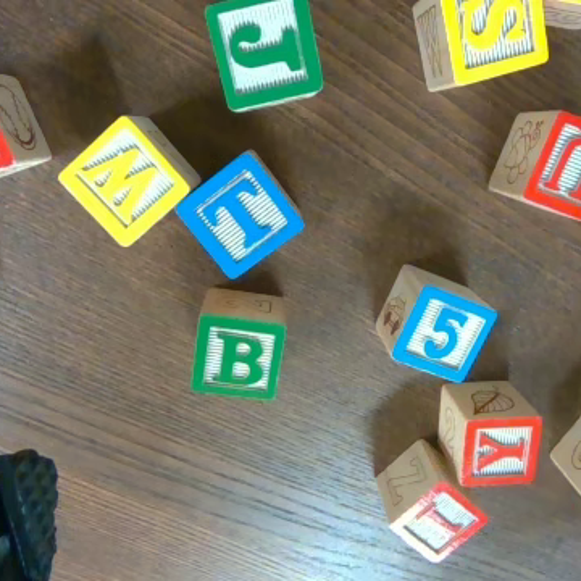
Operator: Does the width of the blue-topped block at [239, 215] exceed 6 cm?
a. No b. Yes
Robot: a.
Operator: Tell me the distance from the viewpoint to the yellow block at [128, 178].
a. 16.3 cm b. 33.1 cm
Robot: a.
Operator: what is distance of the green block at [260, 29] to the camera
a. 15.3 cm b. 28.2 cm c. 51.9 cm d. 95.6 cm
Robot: a.
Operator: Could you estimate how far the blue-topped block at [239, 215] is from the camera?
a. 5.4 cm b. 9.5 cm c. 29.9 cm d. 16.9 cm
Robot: d.
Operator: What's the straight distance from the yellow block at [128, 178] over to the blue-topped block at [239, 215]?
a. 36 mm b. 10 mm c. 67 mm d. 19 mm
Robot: a.
